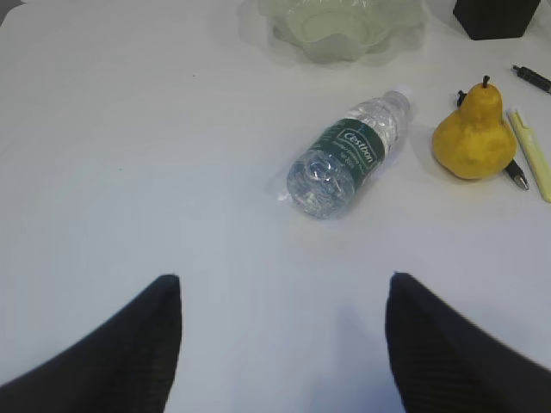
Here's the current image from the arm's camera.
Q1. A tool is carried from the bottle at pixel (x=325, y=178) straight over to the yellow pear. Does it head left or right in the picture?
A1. right

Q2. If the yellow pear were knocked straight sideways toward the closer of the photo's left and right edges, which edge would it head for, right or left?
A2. right

